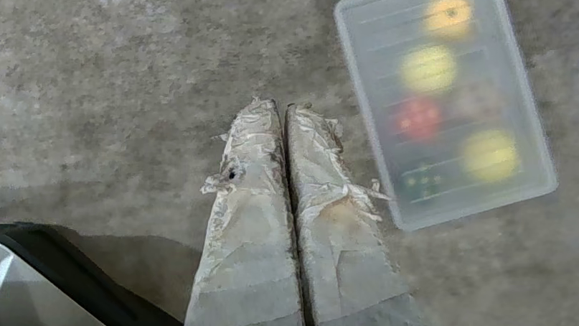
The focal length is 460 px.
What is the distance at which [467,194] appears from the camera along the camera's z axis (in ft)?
1.85

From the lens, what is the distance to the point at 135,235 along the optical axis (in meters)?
0.61

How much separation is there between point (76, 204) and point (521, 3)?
0.65 meters

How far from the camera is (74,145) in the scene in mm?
596

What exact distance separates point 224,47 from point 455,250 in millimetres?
405

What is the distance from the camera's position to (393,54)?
552 mm

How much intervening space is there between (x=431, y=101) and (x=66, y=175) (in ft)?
1.57

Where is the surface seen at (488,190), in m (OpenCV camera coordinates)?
(0.231, 0.032, 0.565)

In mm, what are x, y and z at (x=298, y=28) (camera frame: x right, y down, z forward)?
(11, -177, 605)

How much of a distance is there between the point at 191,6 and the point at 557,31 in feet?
1.57

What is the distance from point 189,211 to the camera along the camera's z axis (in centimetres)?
60.8

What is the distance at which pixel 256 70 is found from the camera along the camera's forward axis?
0.60 m

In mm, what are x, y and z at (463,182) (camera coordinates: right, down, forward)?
(203, 23, 567)

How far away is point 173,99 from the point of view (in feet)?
1.97

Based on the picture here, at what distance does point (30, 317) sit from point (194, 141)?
1.004ft

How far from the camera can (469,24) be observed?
55.2 centimetres

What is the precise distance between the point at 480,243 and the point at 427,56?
0.850 feet

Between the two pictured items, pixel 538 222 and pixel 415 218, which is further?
pixel 538 222

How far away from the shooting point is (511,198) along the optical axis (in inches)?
21.74

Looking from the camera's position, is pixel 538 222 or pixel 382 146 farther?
pixel 538 222

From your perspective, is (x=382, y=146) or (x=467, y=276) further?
(x=467, y=276)
